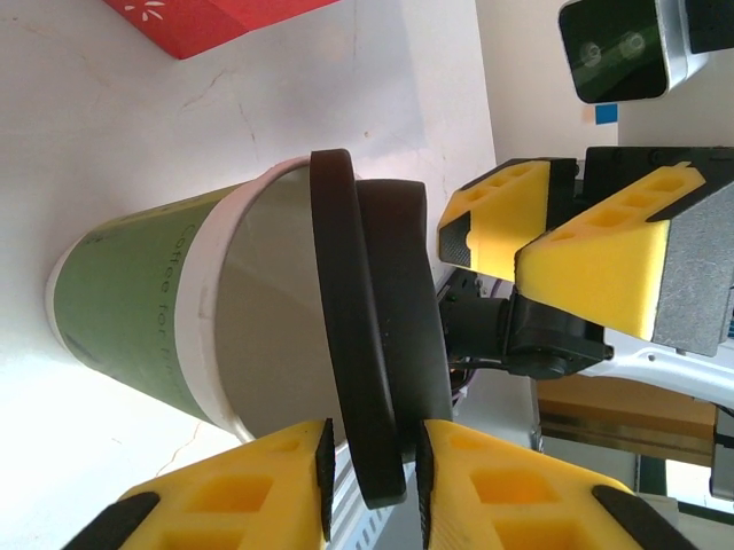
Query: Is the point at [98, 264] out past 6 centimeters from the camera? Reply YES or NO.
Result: YES
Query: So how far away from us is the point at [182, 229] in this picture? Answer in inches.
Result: ~4.5 inches
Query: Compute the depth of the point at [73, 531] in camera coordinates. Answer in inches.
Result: ~6.8 inches
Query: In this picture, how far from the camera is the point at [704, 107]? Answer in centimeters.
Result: ~16.3 centimeters
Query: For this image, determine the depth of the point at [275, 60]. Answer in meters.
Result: ~0.262 meters
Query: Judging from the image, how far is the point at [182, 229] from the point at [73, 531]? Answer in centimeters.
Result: ~14.2 centimeters
